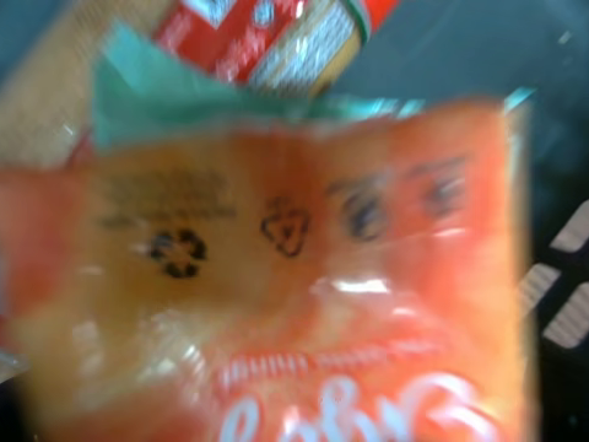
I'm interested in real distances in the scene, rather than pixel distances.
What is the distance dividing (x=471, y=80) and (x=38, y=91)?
17.0cm

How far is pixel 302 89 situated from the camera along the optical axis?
13.6 cm

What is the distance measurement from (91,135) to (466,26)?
0.160 metres

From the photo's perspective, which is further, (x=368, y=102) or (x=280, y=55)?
(x=368, y=102)

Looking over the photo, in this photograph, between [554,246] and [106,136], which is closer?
[106,136]

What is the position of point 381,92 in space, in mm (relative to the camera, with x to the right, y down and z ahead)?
(38, -56, 172)

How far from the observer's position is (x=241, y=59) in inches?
4.88

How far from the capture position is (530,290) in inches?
6.51

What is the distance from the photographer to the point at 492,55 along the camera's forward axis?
6.99 inches

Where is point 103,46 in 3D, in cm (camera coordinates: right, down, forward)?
(-5.9, -5.5, 12.6)

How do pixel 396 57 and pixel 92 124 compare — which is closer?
pixel 92 124

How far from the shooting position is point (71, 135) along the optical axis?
4.93 inches

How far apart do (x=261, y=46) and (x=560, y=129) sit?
14.8cm

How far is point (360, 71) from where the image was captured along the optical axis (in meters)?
0.170

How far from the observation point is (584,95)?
0.181 m

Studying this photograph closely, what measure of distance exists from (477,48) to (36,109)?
0.176 m

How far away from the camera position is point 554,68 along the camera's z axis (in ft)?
0.592

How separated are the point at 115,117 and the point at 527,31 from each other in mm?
179

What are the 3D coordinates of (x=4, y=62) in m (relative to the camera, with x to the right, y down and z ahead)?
(-0.102, -0.056, 0.142)

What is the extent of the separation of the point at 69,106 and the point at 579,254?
0.195m

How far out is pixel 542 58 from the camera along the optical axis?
7.08 inches
